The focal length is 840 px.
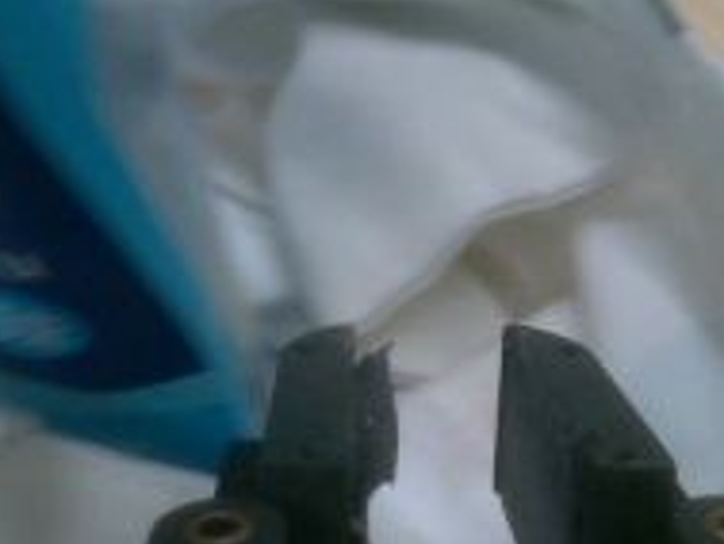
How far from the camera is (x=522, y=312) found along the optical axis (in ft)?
0.763

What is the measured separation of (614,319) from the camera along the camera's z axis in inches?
8.76

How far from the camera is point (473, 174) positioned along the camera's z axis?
248 mm

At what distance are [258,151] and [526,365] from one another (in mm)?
192

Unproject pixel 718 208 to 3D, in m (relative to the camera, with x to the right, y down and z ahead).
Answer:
(0.099, -0.017, 0.235)

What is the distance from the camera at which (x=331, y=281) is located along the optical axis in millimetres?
235

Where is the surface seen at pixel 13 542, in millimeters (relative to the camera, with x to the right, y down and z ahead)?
(-78, 61, 181)

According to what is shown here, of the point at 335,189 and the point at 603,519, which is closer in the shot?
the point at 603,519

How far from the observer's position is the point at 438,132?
0.847 feet

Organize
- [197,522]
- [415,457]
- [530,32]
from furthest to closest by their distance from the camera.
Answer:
[530,32] → [415,457] → [197,522]

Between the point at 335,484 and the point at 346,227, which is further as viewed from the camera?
the point at 346,227

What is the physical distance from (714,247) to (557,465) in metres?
0.174

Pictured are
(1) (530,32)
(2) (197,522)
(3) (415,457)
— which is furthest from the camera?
(1) (530,32)

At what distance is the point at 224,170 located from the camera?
10.56 inches

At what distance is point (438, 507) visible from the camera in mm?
195

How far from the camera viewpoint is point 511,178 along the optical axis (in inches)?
9.71

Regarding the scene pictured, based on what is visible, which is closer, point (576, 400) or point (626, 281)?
point (576, 400)

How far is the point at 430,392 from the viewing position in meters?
0.220

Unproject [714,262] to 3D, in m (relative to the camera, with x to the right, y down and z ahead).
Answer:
(0.097, -0.002, 0.231)

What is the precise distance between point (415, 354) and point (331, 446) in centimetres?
15.2

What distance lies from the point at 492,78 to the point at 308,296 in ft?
0.323
